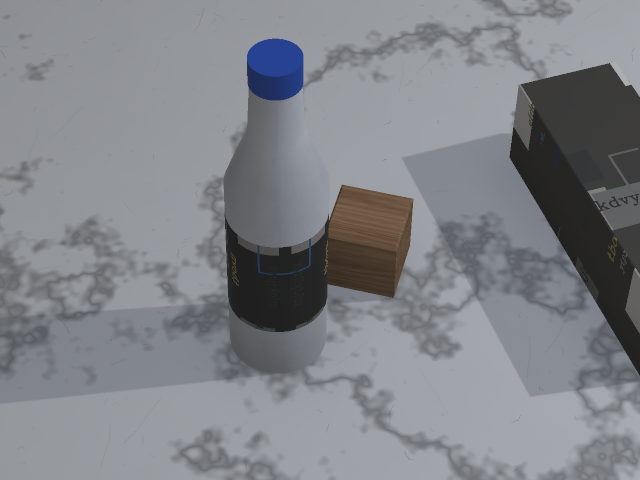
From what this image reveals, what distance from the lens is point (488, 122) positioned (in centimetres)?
122.3

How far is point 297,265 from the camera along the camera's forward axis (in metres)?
1.002

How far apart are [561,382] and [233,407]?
0.201m

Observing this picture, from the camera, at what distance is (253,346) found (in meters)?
1.058

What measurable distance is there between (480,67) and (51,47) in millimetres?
311

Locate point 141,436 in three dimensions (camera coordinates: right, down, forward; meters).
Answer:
(-0.106, 0.116, 1.039)

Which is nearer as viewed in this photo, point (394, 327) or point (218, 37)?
point (394, 327)

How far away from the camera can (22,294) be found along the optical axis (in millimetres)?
1112

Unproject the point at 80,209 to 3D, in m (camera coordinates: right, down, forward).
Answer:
(-0.159, -0.020, 1.163)

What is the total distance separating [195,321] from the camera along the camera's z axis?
1.099 m

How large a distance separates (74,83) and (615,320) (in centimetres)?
42.3

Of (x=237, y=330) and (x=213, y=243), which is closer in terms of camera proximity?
(x=237, y=330)

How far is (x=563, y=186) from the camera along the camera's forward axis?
3.665ft

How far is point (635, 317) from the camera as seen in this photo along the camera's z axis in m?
1.057

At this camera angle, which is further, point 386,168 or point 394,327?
point 386,168

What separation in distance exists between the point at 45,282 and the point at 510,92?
36.0 centimetres

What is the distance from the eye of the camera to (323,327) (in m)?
1.069
